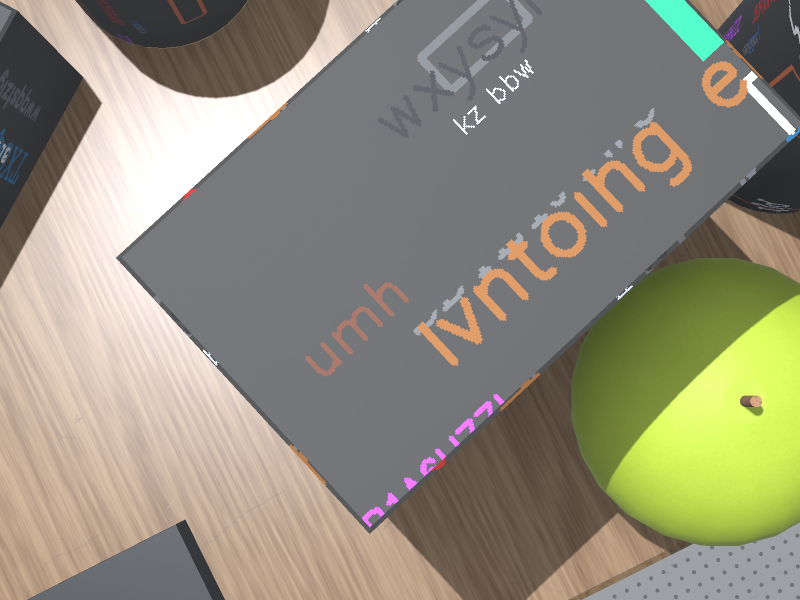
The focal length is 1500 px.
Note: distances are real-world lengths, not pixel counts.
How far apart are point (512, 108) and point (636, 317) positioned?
0.379 feet

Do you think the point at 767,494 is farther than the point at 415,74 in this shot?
Yes

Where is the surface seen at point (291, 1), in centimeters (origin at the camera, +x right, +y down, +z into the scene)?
(-2.9, -8.0, 40.3)

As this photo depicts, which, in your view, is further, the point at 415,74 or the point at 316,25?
the point at 316,25

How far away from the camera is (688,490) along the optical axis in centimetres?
33.8

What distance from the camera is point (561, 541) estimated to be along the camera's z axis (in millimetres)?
394

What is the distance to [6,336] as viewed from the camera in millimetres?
397

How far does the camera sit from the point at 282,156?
24.2 cm

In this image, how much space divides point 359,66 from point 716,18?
18.8 cm

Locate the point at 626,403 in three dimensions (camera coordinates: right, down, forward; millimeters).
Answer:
(51, 24, 341)

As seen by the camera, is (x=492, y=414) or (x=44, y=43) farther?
(x=44, y=43)

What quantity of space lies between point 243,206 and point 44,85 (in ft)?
0.498

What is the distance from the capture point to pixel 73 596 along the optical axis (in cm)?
37.5

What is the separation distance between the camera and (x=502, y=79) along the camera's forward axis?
0.243 m

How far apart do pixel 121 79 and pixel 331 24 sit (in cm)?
5.8

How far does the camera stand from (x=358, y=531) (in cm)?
39.4

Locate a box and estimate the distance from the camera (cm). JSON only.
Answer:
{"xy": [452, 219], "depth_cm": 24.2}

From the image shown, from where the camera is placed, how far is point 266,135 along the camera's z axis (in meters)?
0.243
